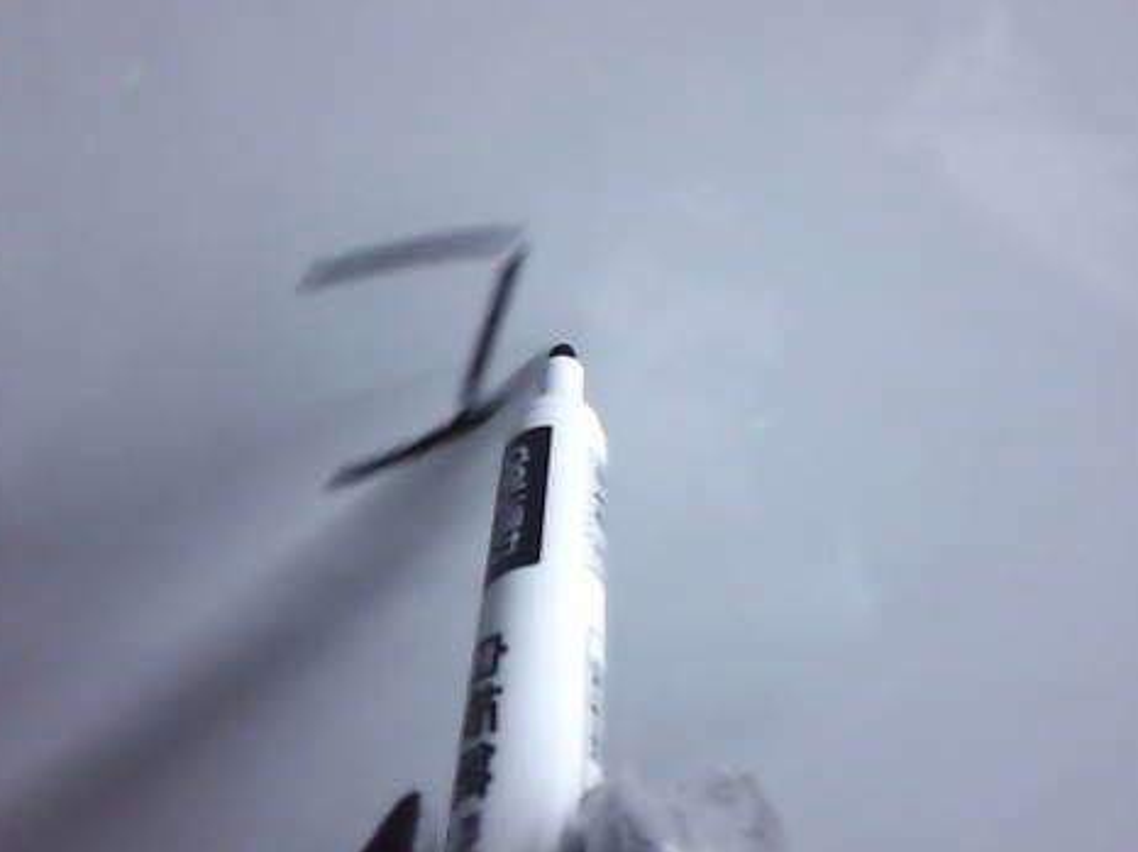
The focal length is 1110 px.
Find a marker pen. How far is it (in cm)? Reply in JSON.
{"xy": [528, 755], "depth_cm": 10.6}
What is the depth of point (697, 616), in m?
0.21
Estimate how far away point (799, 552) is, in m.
0.21
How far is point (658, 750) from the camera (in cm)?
21.9
